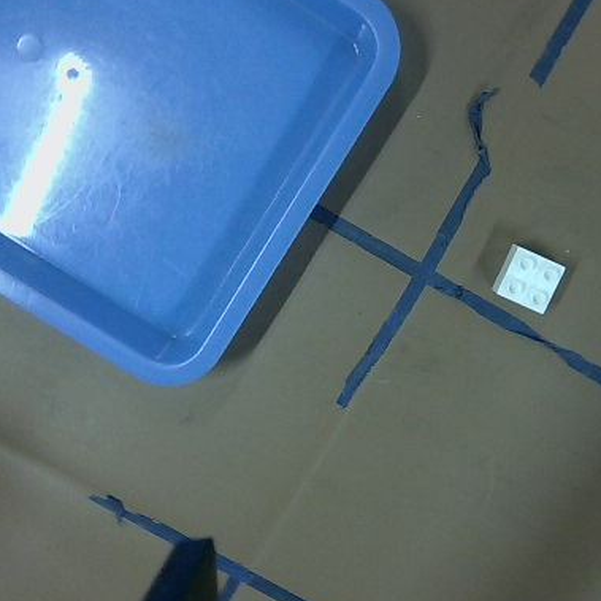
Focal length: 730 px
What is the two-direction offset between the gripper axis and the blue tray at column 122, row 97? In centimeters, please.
Aligning the claw with the blue tray at column 122, row 97 in gripper coordinates takes 17.1 centimeters to the left and 14.7 centimeters up.
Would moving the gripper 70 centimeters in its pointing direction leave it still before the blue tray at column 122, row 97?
No.
